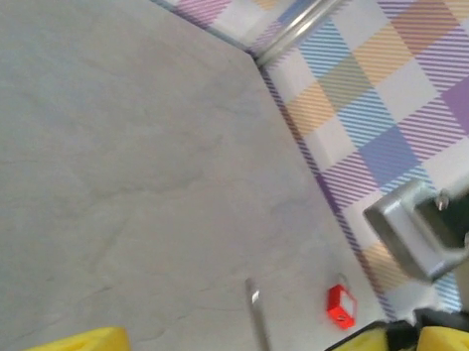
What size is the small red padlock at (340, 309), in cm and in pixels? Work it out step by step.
Real size ≈ 5.7 cm
Opposite edges: (339, 327), (343, 285)
Size in the image = √((343 − 339)² + (327 − 285)²) = 42 px
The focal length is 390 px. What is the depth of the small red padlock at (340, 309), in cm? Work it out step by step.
Distance from the camera = focal length × real size ÷ size in the image = 390 × 5.7 ÷ 42 = 52.9 cm
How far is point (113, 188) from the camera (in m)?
0.339
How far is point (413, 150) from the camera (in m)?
0.707
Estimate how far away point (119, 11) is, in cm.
49.9
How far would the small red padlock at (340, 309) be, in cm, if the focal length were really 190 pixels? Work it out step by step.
Distance from the camera = focal length × real size ÷ size in the image = 190 × 5.7 ÷ 42 = 25.8 cm
